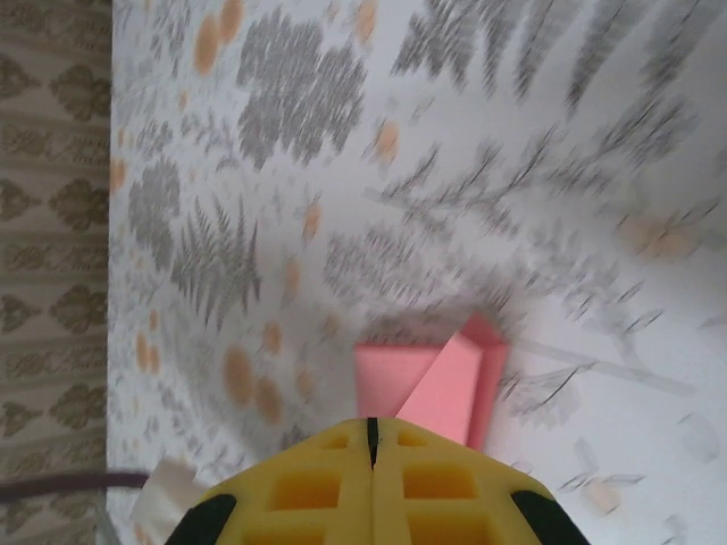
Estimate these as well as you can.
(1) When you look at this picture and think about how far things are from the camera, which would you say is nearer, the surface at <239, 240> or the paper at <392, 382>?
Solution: the paper at <392, 382>
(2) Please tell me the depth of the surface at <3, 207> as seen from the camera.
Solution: approximately 0.527 metres
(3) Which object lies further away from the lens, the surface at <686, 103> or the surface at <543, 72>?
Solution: the surface at <543, 72>
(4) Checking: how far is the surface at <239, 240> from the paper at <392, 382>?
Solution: approximately 0.163 metres
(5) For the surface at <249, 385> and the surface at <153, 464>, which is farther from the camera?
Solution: the surface at <153, 464>
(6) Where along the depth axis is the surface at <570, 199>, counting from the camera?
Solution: approximately 0.134 metres
